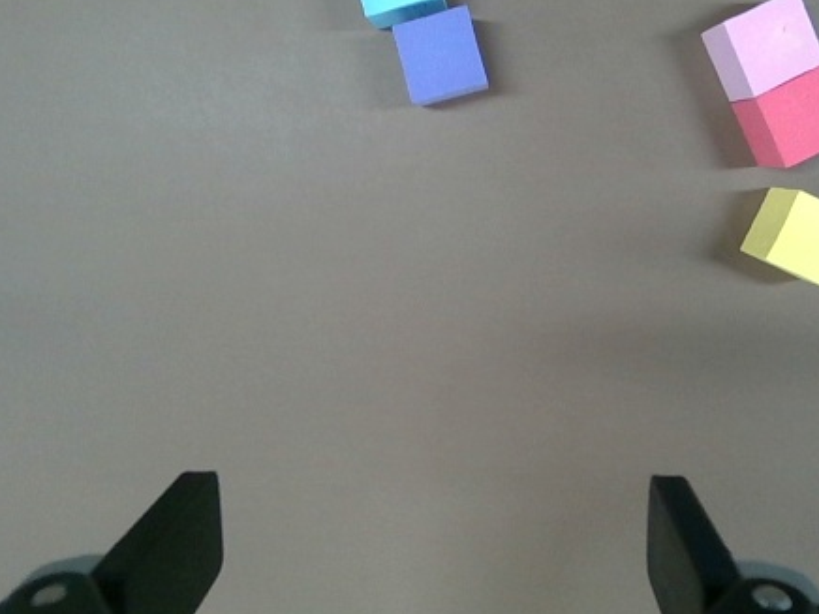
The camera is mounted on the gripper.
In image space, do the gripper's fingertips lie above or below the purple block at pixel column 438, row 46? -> Below.
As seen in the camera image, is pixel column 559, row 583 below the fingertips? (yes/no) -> Yes.
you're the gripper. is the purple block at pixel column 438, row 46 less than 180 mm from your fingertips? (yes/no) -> No.
